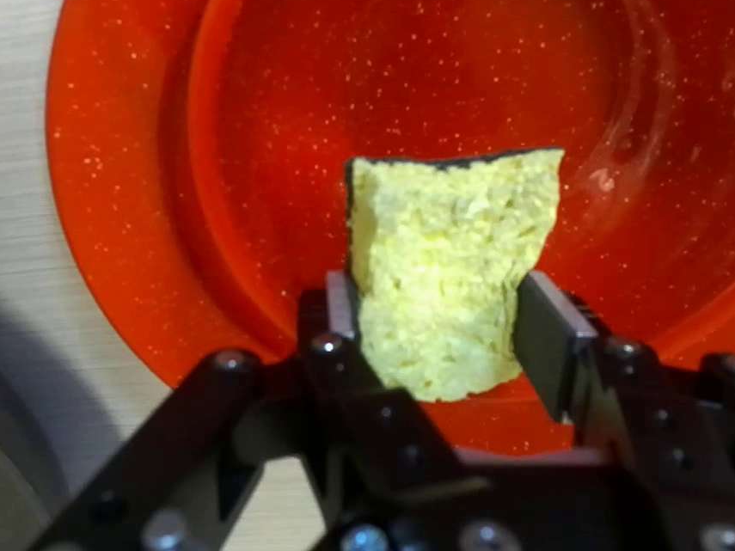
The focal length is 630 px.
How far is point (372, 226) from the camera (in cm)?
14.7
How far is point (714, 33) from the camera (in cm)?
18.2
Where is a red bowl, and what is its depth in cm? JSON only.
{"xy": [641, 51], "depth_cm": 19.4}
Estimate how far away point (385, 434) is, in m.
0.095
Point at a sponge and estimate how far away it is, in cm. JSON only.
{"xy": [450, 218], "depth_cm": 14.8}
